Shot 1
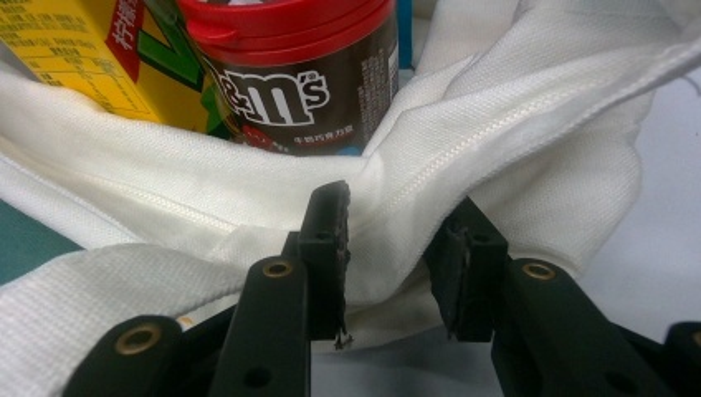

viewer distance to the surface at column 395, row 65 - 0.122 m
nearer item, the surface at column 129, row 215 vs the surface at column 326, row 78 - The surface at column 326, row 78
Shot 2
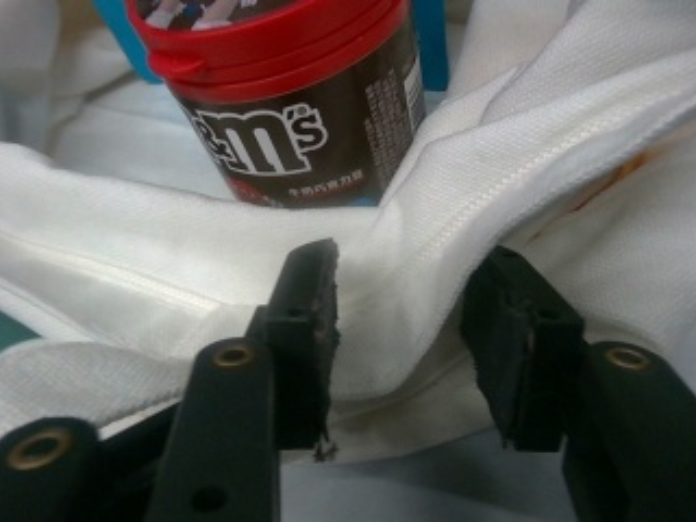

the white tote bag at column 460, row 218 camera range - 0.082 m
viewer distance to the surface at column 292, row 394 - 0.069 m
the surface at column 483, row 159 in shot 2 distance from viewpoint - 0.082 m
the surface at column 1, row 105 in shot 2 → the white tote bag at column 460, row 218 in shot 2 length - 0.203 m
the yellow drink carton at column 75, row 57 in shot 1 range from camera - 0.111 m
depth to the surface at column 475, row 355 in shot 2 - 0.087 m
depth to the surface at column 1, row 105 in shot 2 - 0.193 m
